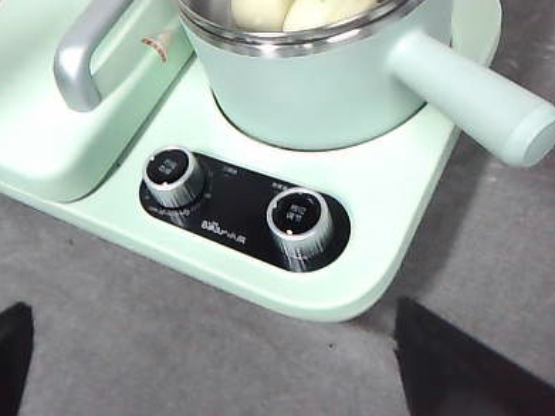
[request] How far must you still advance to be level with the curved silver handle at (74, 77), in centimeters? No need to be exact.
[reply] about 27 centimeters
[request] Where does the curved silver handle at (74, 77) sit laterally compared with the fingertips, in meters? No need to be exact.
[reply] left by 0.08 meters
